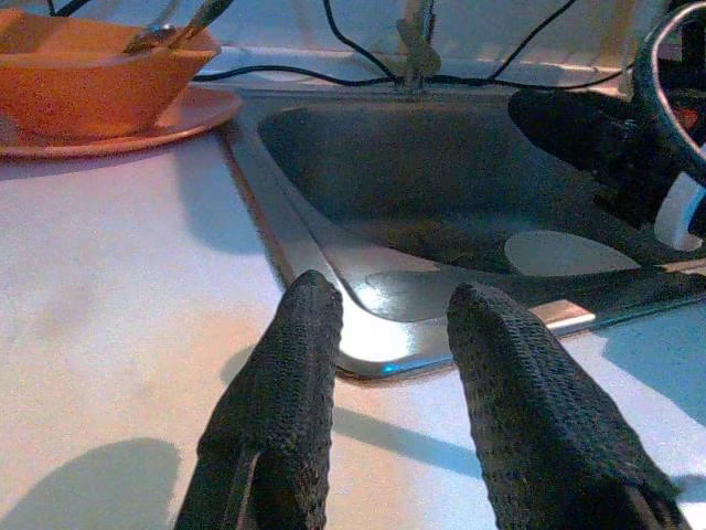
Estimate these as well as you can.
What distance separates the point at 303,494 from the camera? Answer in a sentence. The distance between the lens and the point at 303,494 is 0.060m.
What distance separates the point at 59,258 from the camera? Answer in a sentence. The distance between the lens and the point at 59,258 is 0.190m.
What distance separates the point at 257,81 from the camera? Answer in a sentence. The distance between the lens and the point at 257,81 is 0.522m.
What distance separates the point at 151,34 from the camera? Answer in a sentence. The distance between the lens and the point at 151,34 is 0.247m.
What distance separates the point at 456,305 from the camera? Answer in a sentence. The distance between the lens and the point at 456,305 is 0.097m.
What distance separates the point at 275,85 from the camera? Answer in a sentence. The distance between the lens and the point at 275,85 is 0.517m.
